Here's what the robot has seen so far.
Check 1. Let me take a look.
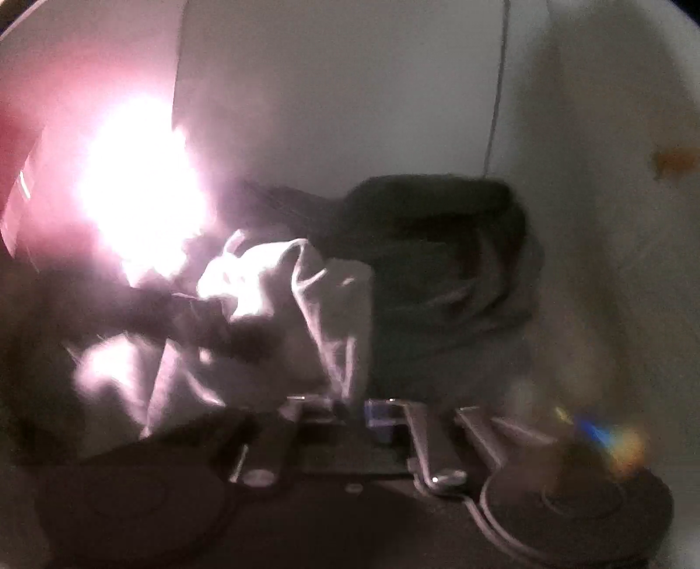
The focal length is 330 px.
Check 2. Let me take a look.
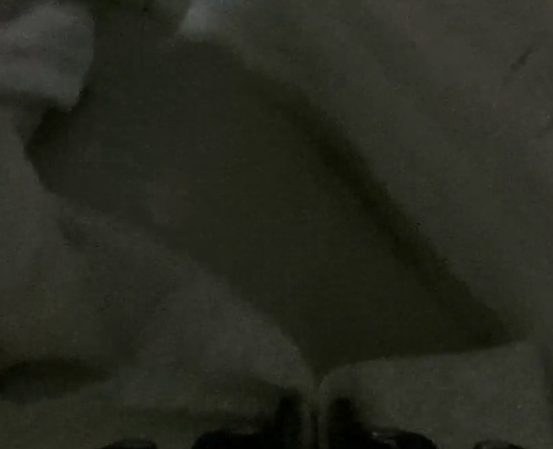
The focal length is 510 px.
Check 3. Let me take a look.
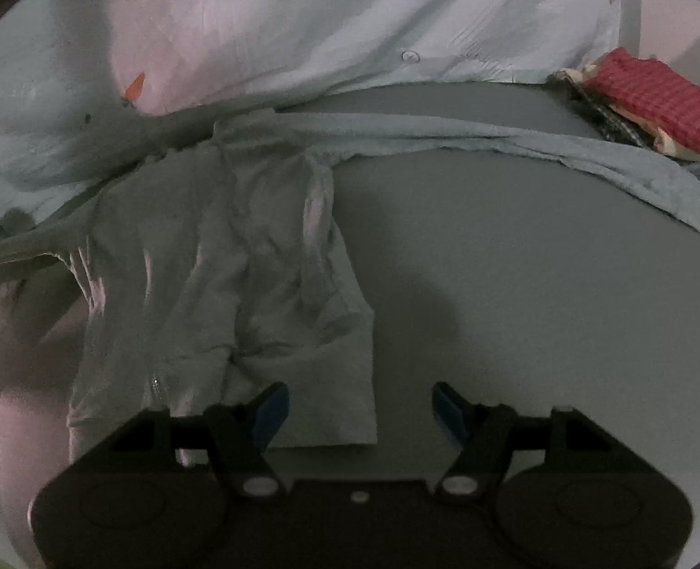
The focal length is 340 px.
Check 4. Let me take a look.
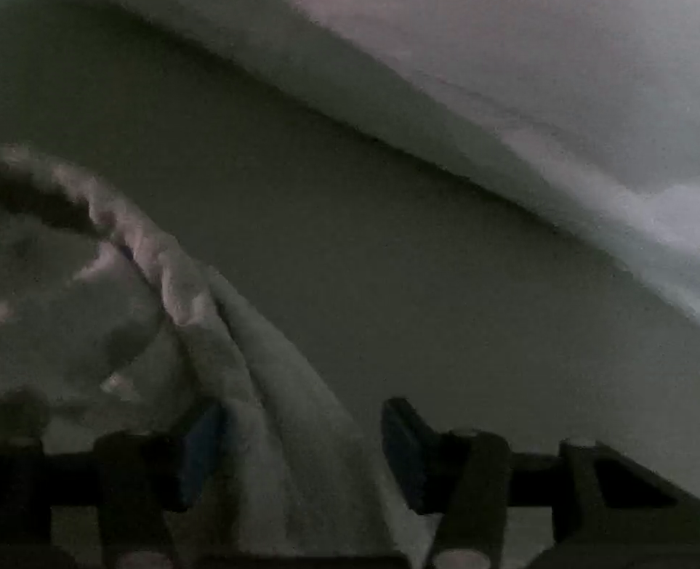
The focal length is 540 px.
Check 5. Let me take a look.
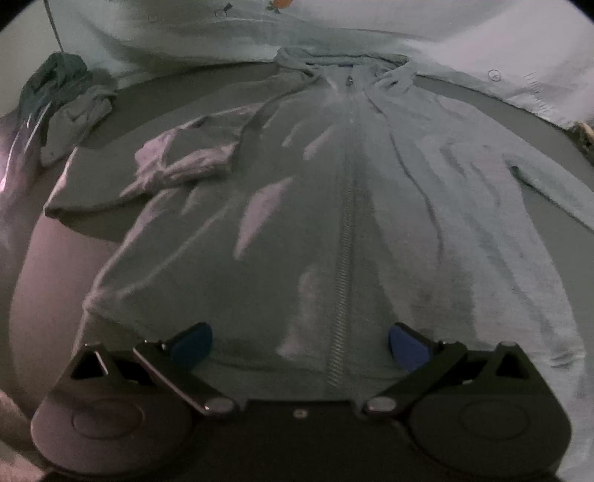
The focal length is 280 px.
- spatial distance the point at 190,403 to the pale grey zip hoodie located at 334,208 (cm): 19.5
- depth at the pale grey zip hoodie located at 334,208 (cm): 22.6
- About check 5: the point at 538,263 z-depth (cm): 18.1
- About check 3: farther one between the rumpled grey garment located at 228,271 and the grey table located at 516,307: rumpled grey garment
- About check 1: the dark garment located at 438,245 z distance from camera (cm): 28.8
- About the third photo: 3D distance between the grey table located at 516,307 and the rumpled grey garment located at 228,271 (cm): 26.7
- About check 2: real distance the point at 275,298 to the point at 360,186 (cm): 10.7
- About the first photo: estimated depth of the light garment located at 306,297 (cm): 16.4
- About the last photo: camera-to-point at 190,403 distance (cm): 5.4
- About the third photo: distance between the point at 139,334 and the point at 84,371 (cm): 9.8
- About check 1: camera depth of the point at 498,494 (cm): 4.9
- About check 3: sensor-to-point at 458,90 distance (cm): 49.2
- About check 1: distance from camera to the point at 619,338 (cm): 27.5
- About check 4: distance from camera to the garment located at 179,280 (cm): 17.3
